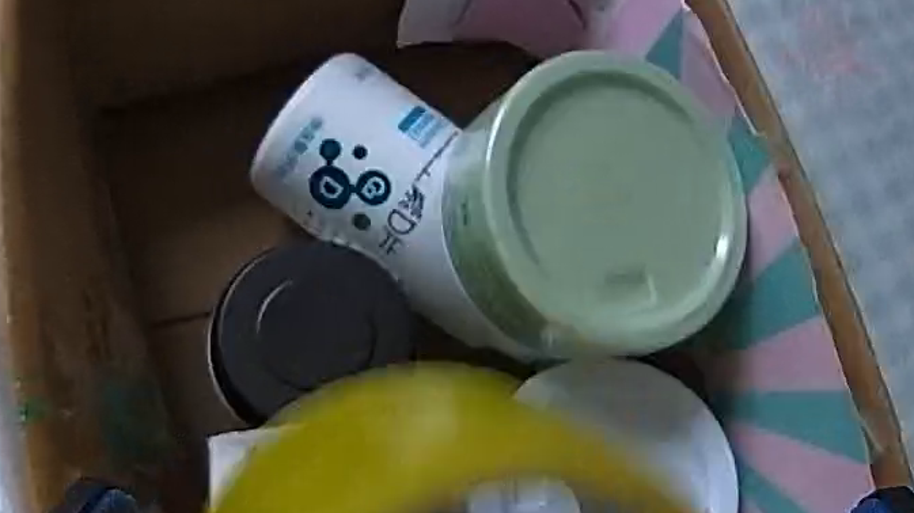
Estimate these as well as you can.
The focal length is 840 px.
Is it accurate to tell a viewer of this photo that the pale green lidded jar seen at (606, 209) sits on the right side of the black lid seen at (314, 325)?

yes

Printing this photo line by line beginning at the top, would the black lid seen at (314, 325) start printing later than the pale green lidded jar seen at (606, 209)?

yes

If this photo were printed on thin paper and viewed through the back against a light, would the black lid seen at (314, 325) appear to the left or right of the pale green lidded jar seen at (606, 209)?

right

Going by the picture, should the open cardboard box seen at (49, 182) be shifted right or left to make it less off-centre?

right

